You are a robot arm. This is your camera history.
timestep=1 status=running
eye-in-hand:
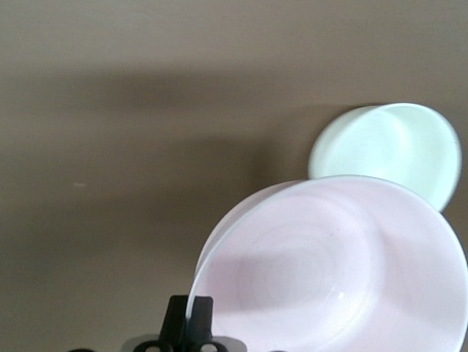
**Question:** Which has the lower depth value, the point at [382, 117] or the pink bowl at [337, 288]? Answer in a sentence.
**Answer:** Between the point at [382, 117] and the pink bowl at [337, 288], the lens is nearest to the pink bowl at [337, 288].

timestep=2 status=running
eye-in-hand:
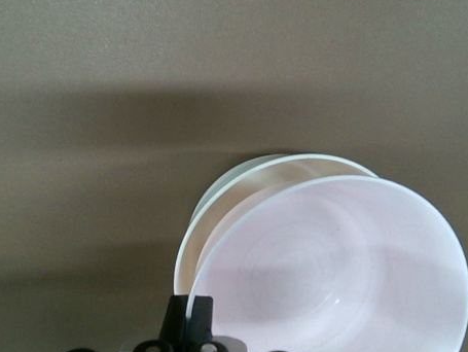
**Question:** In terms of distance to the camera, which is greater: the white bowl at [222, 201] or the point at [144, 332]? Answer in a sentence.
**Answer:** When the white bowl at [222, 201] and the point at [144, 332] are compared by camera distance, the farther is the point at [144, 332].

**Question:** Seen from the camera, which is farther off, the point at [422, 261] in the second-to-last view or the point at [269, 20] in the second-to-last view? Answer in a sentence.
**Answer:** Comparing the point at [422, 261] in the second-to-last view with the point at [269, 20] in the second-to-last view, the object at greater depth is the point at [269, 20] in the second-to-last view.

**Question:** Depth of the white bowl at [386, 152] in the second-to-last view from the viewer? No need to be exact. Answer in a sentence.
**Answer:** The white bowl at [386, 152] in the second-to-last view is at a depth of 36 cm.

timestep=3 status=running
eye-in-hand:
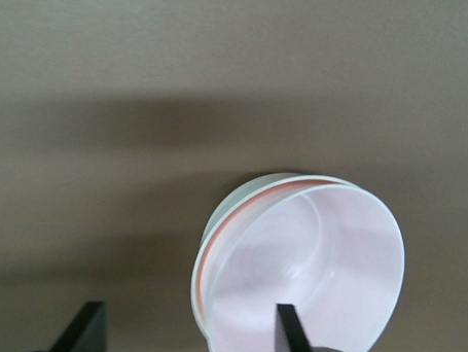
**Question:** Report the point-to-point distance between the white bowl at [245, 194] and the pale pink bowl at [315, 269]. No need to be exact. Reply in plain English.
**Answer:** Straight-line distance, the white bowl at [245, 194] to the pale pink bowl at [315, 269]: 8 cm.

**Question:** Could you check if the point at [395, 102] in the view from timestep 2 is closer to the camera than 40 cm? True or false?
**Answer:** True.

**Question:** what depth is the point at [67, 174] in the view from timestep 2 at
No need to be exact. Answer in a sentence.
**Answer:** Along the camera's viewing axis, the point at [67, 174] in the view from timestep 2 is 20 cm out.

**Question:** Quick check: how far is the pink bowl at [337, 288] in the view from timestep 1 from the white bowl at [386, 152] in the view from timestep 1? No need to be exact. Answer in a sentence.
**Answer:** The distance separating the pink bowl at [337, 288] in the view from timestep 1 and the white bowl at [386, 152] in the view from timestep 1 is roughly 20 cm.

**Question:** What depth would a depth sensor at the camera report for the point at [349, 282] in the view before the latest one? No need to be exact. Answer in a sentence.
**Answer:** Seen from the camera, the point at [349, 282] in the view before the latest one lies at a depth of 21 cm.

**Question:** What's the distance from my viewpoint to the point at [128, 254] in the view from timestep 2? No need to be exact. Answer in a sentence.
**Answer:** Looking through the camera, the point at [128, 254] in the view from timestep 2 is about 22 cm away.

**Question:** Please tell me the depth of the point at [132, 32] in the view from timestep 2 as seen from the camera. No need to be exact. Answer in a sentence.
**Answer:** The camera is separated from the point at [132, 32] in the view from timestep 2 by 18 cm.

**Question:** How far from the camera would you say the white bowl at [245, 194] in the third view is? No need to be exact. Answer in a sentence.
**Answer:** The z-distance from the camera to the white bowl at [245, 194] in the third view is 22 cm.

